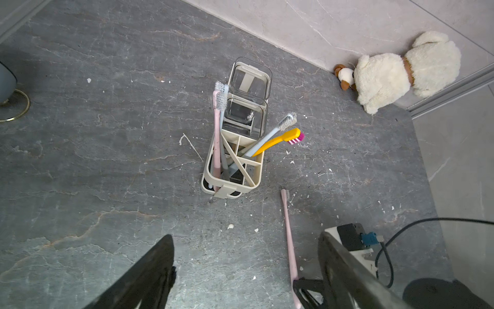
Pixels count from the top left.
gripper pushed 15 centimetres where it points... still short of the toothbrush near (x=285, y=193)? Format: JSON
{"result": true}
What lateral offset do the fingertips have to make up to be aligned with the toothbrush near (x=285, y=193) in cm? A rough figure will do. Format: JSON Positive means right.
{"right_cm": 9}
